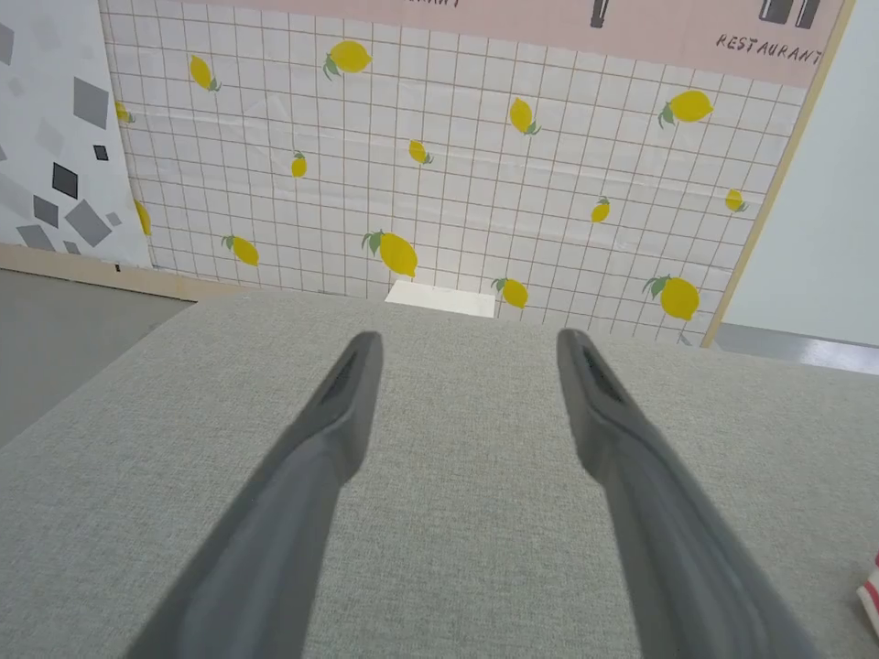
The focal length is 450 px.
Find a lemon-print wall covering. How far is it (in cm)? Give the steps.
Pixel: (537, 175)
Opposite edges: (119, 124), (755, 215)
Size in pixels = sqrt((755 - 119)^2 + (215 - 124)^2) = 642 px
True size ≈ 126.1 cm
Depth = focal length * true size / size in pixels = 450 * 126.1 / 642 = 88.4 cm
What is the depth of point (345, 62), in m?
0.787
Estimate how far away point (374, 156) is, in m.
0.862
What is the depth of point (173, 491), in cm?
24.1
